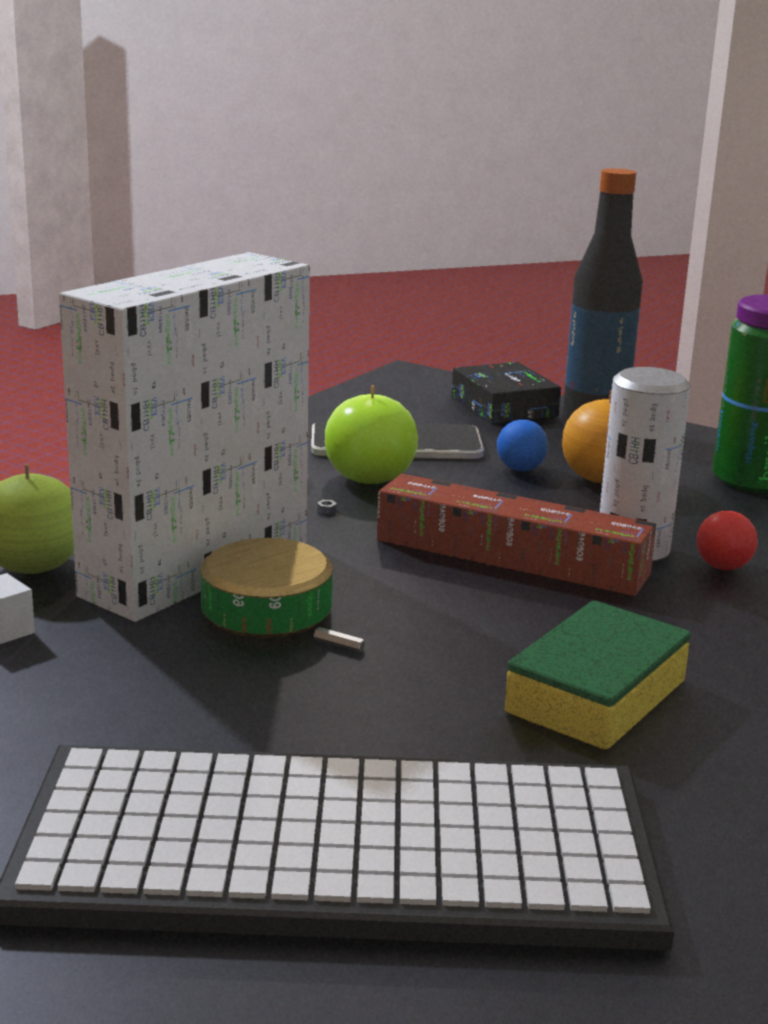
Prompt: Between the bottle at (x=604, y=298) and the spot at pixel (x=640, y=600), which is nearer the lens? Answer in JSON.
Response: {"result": "spot at pixel (x=640, y=600)"}

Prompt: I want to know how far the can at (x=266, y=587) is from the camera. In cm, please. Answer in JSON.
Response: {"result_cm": 85.8}

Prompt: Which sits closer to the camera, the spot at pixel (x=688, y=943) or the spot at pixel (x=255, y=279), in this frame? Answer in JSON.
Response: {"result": "spot at pixel (x=688, y=943)"}

